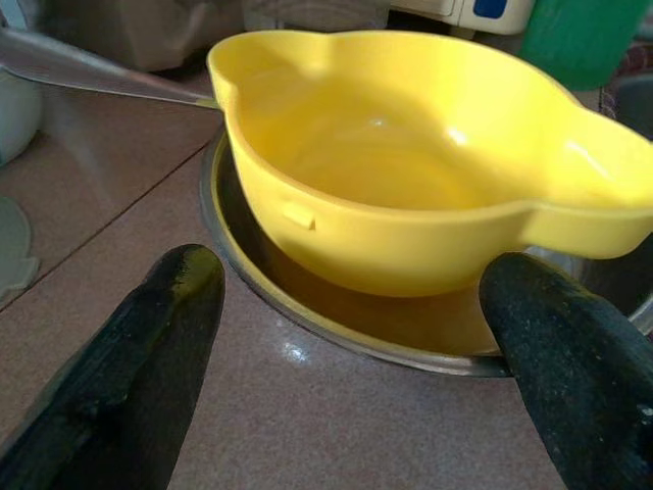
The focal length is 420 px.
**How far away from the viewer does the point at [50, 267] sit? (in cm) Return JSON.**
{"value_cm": 15.7}

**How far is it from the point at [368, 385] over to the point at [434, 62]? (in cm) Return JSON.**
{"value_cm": 12.8}

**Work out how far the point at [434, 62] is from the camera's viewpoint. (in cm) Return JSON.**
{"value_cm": 16.7}

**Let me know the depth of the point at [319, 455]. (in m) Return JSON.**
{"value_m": 0.117}

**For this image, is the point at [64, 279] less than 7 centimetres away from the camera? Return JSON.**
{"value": false}

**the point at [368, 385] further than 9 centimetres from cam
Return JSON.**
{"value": true}

